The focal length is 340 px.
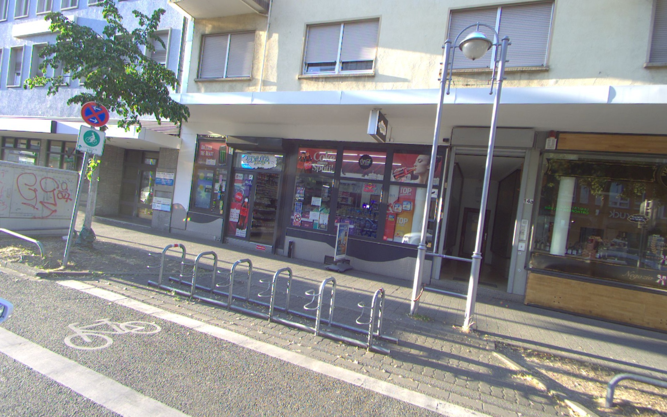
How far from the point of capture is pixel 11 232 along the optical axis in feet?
21.2

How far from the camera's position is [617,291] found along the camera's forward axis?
267 inches

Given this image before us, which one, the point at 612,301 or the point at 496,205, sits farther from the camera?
the point at 496,205

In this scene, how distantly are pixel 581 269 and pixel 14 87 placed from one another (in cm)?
2273

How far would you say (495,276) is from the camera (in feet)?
33.5

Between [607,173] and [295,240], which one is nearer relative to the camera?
[607,173]

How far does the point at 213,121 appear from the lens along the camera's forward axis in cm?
1080

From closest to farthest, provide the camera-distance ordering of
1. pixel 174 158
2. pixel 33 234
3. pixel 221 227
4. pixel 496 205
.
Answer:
pixel 33 234 → pixel 221 227 → pixel 174 158 → pixel 496 205

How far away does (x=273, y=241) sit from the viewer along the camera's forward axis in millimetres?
11668

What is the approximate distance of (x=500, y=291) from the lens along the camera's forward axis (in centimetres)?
775

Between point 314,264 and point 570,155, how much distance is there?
21.0 ft

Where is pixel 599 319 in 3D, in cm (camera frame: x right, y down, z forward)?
(529, 196, 686)

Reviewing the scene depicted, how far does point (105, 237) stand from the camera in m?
9.39

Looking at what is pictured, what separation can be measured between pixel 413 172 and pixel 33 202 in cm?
912

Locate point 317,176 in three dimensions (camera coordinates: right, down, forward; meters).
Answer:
(-0.49, -1.12, 9.54)

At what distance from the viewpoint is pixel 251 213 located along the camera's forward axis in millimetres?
10384

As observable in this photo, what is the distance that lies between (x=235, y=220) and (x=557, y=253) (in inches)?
337

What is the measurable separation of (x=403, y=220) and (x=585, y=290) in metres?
4.00

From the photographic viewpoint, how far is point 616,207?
48.7 feet

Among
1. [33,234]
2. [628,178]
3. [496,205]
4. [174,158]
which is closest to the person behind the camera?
[628,178]

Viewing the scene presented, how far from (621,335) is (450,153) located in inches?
186

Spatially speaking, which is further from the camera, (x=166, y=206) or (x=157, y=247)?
(x=166, y=206)

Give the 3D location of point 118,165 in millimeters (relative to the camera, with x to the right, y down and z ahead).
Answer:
(-8696, -2034, 13747)
